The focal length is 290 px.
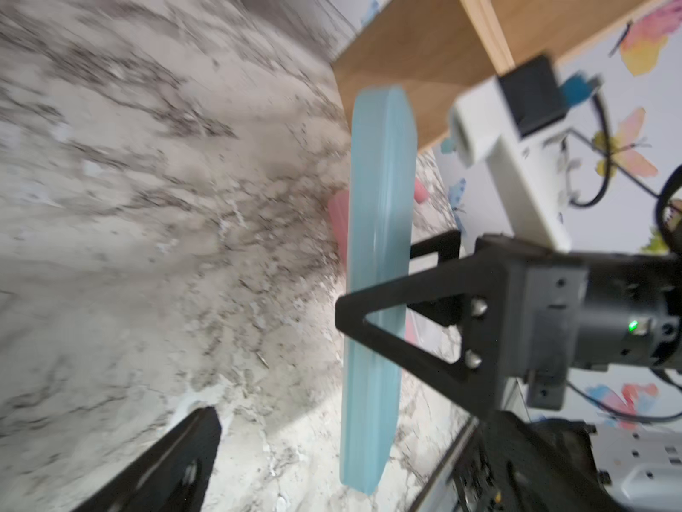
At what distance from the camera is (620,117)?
1.710 feet

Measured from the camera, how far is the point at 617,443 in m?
0.306

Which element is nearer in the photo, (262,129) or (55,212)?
(55,212)

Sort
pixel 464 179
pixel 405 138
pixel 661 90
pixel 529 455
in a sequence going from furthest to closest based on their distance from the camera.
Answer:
pixel 464 179 > pixel 661 90 > pixel 405 138 > pixel 529 455

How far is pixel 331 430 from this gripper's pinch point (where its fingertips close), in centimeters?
18.4

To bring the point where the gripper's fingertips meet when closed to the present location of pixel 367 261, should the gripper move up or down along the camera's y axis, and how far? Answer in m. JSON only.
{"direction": "up", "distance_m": 0.049}

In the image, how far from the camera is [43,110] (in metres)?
0.178

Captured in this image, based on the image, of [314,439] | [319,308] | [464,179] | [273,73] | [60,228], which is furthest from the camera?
[464,179]

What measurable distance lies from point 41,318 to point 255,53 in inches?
12.30

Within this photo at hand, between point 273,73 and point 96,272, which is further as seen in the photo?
point 273,73

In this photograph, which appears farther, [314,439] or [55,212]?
[314,439]

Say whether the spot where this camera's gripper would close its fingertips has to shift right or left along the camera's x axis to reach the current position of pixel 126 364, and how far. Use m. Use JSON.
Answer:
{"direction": "left", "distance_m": 0.126}

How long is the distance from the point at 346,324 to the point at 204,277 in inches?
5.37

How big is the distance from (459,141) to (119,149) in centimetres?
21.7

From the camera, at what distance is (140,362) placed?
0.567 feet

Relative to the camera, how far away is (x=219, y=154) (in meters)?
0.257

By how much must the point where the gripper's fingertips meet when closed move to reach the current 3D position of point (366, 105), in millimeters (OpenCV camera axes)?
(8, -113, 31)

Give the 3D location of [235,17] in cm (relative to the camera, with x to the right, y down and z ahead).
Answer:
(-11.6, -24.8, 32.8)

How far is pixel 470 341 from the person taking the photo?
10.3 cm

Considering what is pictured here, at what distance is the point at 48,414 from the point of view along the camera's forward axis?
0.465 feet

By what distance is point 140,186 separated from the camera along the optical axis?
20.3cm

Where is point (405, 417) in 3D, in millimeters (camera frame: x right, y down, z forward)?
(76, 177, 330)

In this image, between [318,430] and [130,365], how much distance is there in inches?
5.89

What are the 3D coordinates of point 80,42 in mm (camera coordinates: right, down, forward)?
(-177, -136, 205)

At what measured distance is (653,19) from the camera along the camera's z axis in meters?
0.488

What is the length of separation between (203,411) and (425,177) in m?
0.616

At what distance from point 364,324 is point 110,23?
282mm
